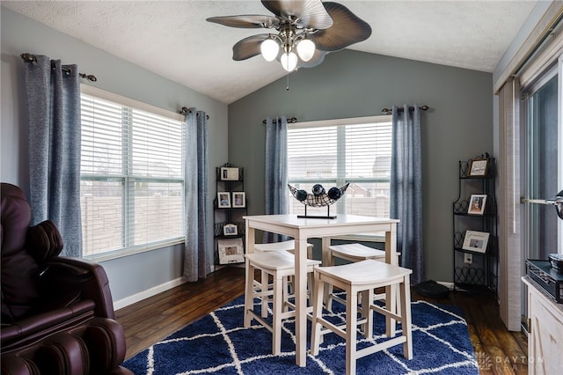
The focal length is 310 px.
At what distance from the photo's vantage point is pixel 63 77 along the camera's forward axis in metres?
2.44

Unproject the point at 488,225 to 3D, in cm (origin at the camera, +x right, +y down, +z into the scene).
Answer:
(219, 40, 329)

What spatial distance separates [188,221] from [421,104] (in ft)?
9.91

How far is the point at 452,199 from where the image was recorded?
3465 millimetres

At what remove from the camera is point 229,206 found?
425cm

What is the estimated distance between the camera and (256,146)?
4.43m

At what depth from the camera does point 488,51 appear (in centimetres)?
285

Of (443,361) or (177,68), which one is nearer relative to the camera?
(443,361)

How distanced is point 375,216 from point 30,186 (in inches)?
133

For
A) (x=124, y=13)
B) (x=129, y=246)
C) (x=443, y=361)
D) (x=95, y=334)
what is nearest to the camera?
(x=95, y=334)

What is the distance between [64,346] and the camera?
1.43 metres

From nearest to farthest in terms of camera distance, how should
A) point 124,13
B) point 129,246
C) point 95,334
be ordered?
point 95,334 < point 124,13 < point 129,246

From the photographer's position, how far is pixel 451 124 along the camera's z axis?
11.3 feet

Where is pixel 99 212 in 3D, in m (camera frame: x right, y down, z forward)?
(-1.65, 0.23, 2.83)

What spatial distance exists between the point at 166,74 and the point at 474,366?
12.3ft

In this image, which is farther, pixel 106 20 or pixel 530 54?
pixel 106 20

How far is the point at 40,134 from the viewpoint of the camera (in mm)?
2211

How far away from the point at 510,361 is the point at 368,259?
1.07 metres

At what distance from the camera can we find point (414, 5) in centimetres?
253

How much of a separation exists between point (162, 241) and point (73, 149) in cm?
141

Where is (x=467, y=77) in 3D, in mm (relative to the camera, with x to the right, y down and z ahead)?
(2024, -1201, 3385)

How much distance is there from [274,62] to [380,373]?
132 inches
